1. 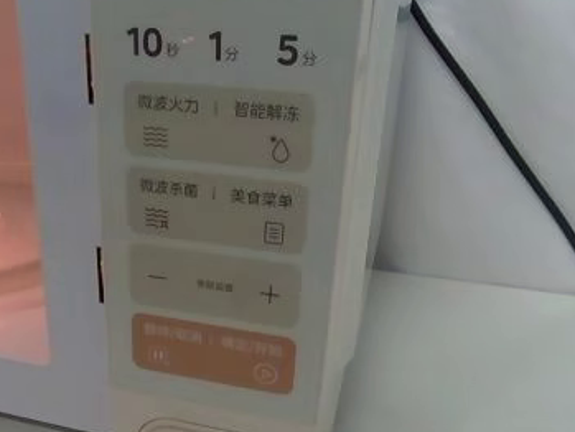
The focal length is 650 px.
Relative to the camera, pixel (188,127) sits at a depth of 19.6 centimetres.
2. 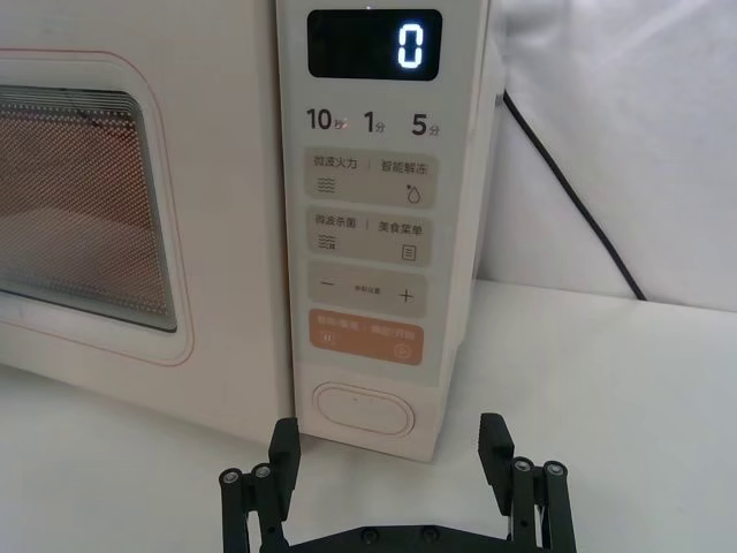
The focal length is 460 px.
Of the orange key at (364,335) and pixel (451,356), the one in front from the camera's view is the orange key at (364,335).
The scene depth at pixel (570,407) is 31.5 centimetres.
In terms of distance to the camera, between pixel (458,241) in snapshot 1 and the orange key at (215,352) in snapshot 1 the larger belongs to pixel (458,241) in snapshot 1.
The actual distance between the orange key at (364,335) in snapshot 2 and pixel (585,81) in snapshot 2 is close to 33.2 centimetres.
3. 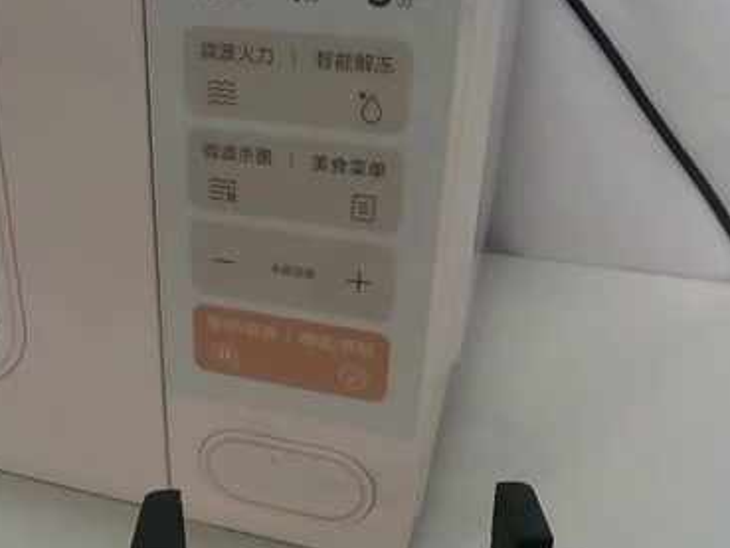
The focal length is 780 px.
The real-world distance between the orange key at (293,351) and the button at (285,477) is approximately 4.8 centimetres.
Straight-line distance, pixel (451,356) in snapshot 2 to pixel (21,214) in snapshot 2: 27.0 centimetres.
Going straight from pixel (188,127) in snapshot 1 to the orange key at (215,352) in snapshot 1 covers 7.7 centimetres.
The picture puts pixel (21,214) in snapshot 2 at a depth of 27.0 centimetres.
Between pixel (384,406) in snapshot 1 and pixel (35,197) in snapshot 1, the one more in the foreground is pixel (35,197) in snapshot 1.
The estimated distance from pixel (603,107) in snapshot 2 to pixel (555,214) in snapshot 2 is 10.7 centimetres.
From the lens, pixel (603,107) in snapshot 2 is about 40.4 centimetres away.
